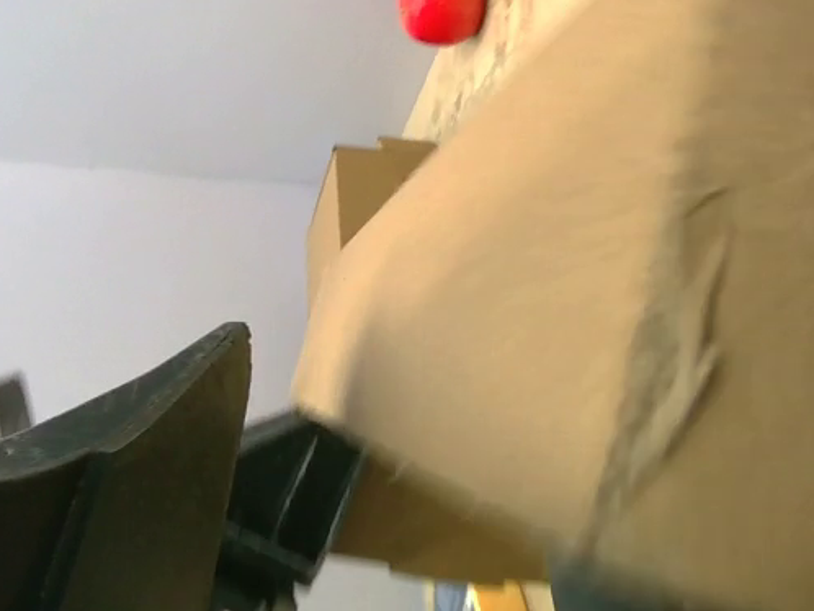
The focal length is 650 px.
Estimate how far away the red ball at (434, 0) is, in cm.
56.0
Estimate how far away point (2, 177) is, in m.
0.790
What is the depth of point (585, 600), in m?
0.093
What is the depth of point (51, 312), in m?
0.737
